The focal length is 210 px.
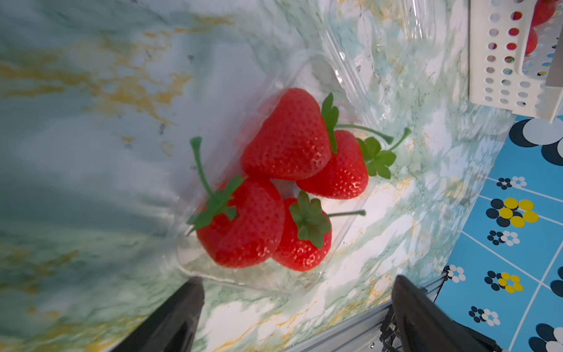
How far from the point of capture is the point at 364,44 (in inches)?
5.33

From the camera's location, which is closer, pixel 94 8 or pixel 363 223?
pixel 94 8

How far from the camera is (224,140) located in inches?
4.20

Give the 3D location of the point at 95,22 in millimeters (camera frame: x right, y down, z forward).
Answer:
(-59, -46, 70)

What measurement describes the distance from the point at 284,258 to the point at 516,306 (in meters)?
0.783

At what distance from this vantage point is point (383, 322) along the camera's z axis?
39.5 centimetres

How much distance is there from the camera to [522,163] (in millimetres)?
556

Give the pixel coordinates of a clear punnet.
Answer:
[242, 279]

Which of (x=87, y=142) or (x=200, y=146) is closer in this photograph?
(x=87, y=142)

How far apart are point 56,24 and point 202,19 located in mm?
43

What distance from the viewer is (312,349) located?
9.89 inches

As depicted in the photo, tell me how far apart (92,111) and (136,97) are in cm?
1.4

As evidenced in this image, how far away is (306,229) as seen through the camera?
12.4 centimetres

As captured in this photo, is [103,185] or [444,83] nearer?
[103,185]

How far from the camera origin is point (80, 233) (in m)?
0.089

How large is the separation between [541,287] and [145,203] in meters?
0.857

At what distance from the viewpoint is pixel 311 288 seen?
0.666ft

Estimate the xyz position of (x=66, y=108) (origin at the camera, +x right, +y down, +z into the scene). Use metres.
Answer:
(-0.071, -0.021, 0.074)
